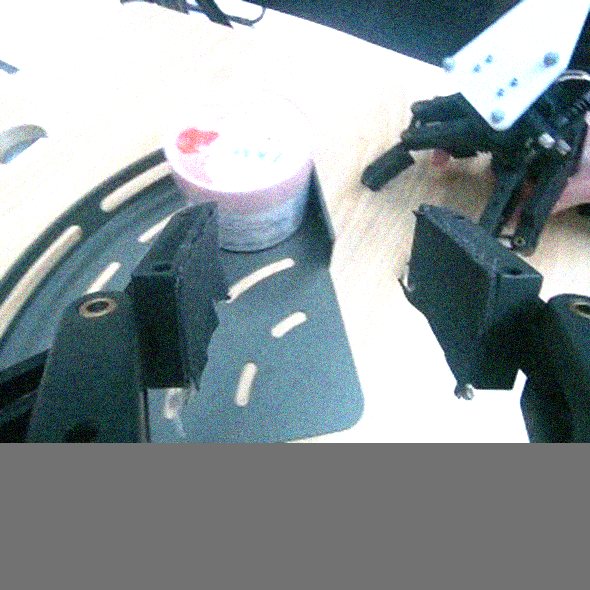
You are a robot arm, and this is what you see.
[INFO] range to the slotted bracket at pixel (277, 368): 242 mm
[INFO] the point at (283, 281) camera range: 275 mm
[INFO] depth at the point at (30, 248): 240 mm
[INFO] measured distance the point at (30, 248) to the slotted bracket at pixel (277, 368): 169 mm
